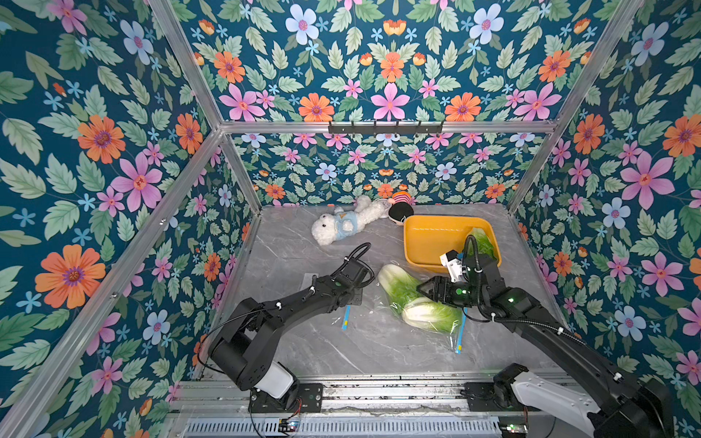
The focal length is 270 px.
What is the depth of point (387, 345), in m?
0.85
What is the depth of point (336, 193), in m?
1.21
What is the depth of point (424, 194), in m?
1.22
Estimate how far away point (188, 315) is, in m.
0.83
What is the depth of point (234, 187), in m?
1.09
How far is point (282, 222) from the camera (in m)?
1.18
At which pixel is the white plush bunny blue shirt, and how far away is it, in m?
(326, 229), 1.040 m
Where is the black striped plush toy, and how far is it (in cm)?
(401, 207), 113.4 cm
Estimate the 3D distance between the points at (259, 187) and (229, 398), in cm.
79.7
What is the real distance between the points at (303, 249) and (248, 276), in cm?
22.4
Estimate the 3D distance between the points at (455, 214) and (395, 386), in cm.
74.7
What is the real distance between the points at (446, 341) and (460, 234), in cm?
47.1
